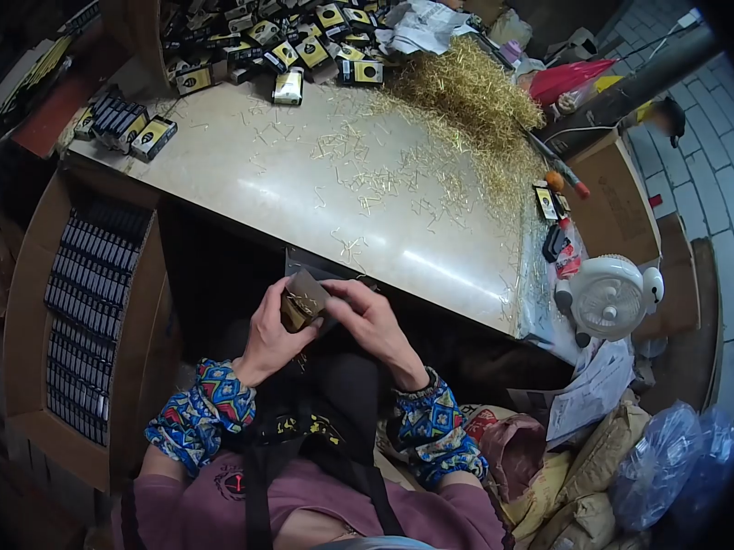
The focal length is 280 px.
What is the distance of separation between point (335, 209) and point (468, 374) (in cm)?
91.8

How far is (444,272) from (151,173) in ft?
1.698

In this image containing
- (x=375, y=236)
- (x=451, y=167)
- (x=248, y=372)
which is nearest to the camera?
(x=248, y=372)

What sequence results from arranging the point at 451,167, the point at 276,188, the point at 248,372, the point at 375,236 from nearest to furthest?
1. the point at 248,372
2. the point at 276,188
3. the point at 375,236
4. the point at 451,167

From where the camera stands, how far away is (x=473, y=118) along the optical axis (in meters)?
0.532

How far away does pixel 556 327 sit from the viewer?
56.0cm

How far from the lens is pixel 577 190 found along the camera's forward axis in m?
0.409

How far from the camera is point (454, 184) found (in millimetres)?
519

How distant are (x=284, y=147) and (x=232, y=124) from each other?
107mm

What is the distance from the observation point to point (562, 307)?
585 millimetres

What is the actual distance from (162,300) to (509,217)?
77.3 centimetres

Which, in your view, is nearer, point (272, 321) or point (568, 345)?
point (272, 321)

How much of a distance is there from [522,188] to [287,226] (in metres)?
0.561

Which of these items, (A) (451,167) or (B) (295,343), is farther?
(A) (451,167)

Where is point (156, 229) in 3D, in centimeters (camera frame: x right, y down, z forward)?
(-35.6, -7.7, 37.6)

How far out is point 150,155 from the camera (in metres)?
0.324

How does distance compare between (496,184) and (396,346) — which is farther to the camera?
(496,184)

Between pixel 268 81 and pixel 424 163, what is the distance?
1.128 feet

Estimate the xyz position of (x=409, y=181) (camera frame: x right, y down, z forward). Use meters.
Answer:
(0.078, -0.167, 0.484)

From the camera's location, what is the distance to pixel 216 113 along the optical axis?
15.09 inches

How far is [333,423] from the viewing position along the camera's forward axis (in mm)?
449

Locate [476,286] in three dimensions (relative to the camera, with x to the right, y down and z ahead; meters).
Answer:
(0.201, 0.021, 0.491)

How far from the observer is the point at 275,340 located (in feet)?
1.108
